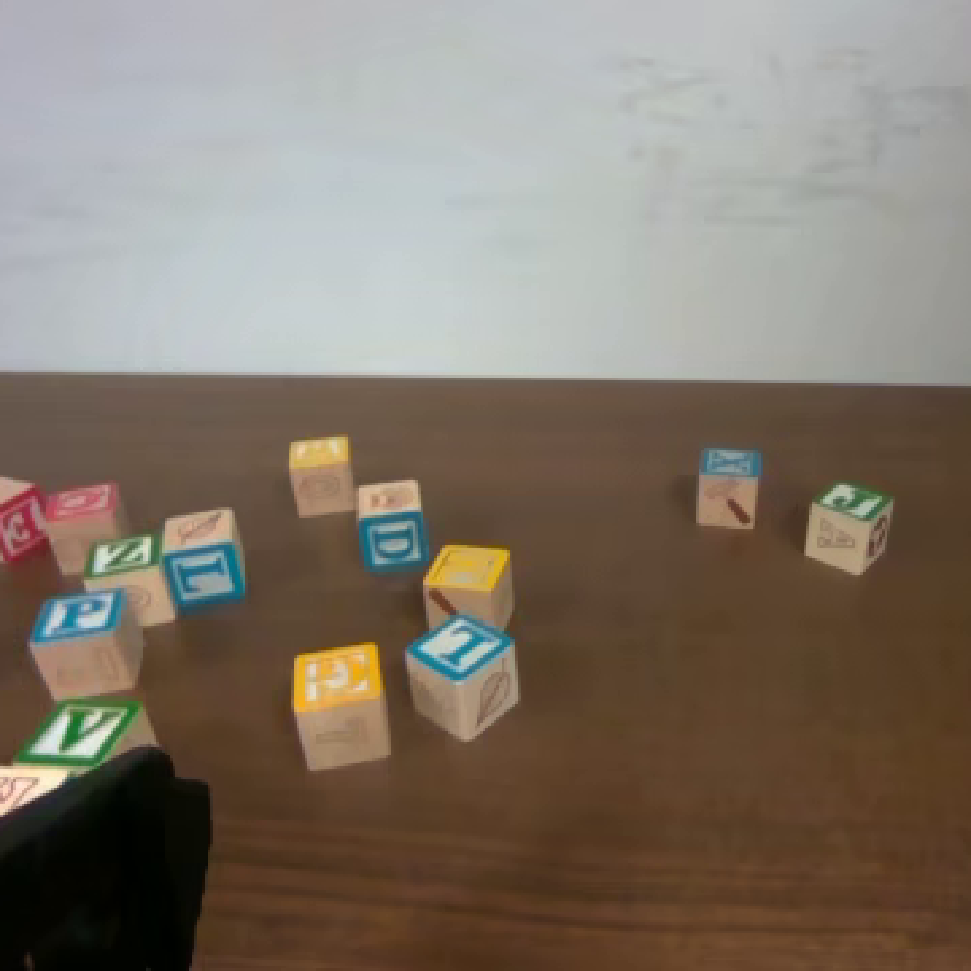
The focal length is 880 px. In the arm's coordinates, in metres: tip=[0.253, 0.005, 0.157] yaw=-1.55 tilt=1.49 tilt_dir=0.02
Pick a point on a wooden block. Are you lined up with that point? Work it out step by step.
Wooden block: at (338, 710)
Where the gripper would land if it went straight down: below the image
Error right in the image ≈ -0.098 m
Error up in the image ≈ 0.161 m
Image right, in the arm's axes = (cos(yaw), sin(yaw)) = (cos(-1.55), sin(-1.55)) = (0.021, -1.000)
Image up, in the arm's axes = (-sin(yaw), cos(yaw)) = (1.000, 0.021)
Move = error right × image right + error up × image up = -0.098 × (0.021, -1.000) + 0.161 × (1.000, 0.021) = (0.159, 0.101) m
Goal = tip + move = (0.253, 0.005) + (0.159, 0.101) = (0.412, 0.106) m
Length of the move = √(0.159² + 0.101²) = 0.188 m
Lined up (within 0.02 m)? 0.188 ≥ 0.02, so no
